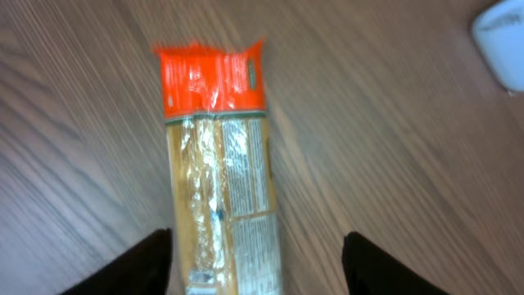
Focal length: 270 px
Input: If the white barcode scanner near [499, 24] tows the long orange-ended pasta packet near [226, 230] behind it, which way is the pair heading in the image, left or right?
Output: Right.
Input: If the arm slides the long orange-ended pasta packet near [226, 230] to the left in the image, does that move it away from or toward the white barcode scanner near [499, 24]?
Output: Away from.
